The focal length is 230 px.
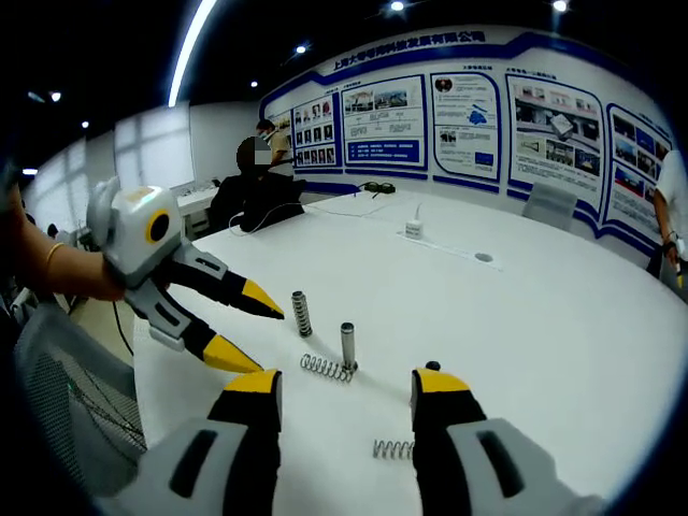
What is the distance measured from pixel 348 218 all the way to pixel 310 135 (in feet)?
10.28

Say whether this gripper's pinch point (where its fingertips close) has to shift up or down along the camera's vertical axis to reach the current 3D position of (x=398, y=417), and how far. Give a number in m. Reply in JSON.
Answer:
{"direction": "down", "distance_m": 0.068}

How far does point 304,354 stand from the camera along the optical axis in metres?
0.23

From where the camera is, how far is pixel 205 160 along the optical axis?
11.357ft

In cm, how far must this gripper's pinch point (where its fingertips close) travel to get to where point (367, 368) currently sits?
9.5

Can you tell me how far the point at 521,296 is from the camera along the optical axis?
289mm

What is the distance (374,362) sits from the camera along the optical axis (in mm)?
216

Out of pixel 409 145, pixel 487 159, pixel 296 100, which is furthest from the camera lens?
pixel 296 100

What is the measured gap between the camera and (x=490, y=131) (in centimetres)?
144.8

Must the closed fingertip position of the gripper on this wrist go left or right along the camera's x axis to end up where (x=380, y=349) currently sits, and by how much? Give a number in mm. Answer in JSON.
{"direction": "right", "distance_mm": 31}

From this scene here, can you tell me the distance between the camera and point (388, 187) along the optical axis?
103.4 centimetres

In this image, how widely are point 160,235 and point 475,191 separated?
227.5 cm

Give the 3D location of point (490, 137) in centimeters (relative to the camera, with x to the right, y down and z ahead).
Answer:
(127.0, -114.6, 147.4)

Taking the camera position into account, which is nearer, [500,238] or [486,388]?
[486,388]

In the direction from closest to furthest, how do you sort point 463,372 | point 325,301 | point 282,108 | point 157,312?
point 157,312 < point 463,372 < point 325,301 < point 282,108

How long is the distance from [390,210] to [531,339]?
627 mm

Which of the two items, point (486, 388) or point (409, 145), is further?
point (409, 145)

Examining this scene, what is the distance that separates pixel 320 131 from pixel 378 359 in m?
3.42

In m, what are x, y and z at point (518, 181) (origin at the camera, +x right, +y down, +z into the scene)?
(1.497, -0.742, 1.462)

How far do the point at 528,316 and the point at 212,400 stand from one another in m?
0.41

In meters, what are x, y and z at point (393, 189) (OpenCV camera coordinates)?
(0.230, -0.381, 1.073)

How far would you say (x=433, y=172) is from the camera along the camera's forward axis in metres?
2.06

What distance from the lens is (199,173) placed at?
346.4 centimetres

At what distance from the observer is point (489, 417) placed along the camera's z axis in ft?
0.45

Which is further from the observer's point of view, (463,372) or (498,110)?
(498,110)

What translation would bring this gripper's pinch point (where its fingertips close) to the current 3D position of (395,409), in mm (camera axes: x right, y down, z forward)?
(37, 63, 40)

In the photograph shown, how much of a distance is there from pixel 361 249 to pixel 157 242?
15.07 inches
